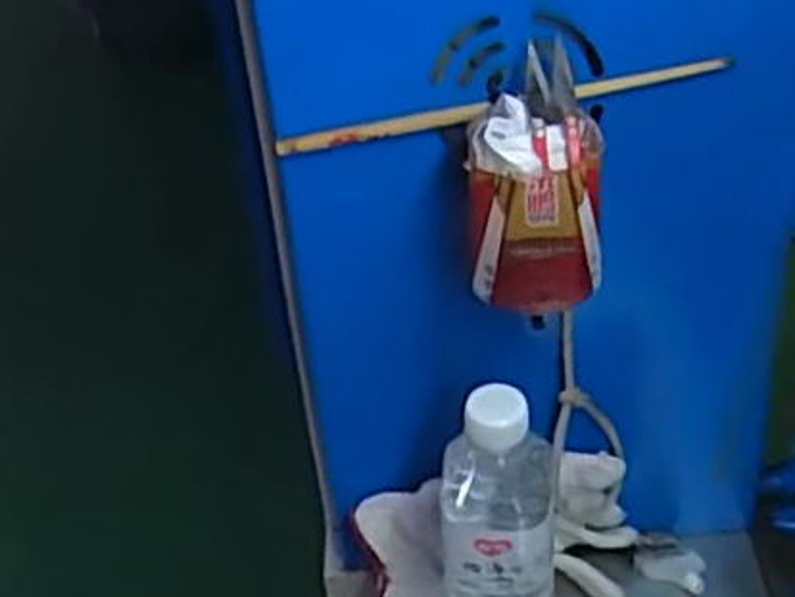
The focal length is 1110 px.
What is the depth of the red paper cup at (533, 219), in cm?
54.9
